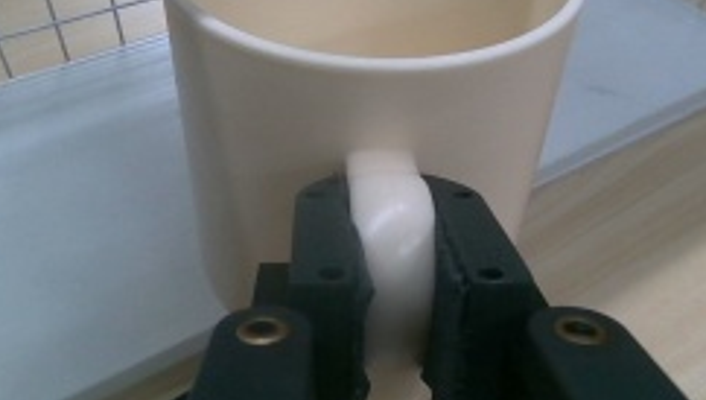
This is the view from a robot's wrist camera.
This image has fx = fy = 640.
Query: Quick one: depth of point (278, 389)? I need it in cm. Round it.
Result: 6 centimeters
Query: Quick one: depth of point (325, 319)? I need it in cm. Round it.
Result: 8 centimeters
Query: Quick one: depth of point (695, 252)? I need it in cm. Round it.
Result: 24 centimeters
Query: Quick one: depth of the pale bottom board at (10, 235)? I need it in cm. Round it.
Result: 21 centimeters
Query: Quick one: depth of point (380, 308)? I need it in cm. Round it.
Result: 9 centimeters
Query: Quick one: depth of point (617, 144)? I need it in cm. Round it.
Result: 27 centimeters
